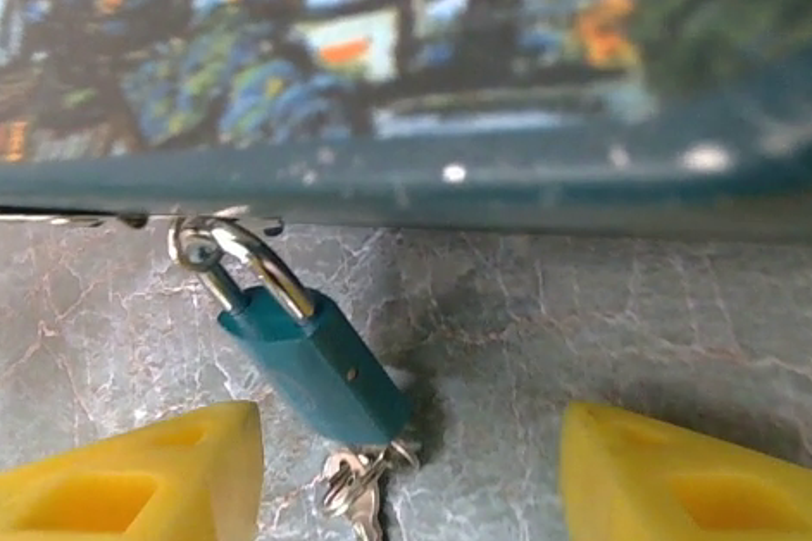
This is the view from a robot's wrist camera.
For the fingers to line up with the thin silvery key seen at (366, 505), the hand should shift 8 mm left.
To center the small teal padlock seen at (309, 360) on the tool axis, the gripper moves 15 mm left and 7 mm up.
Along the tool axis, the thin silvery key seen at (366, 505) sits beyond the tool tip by 14 mm.
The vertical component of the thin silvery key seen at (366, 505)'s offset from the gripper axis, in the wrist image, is 33 mm down.
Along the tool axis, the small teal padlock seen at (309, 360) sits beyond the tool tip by 6 mm.
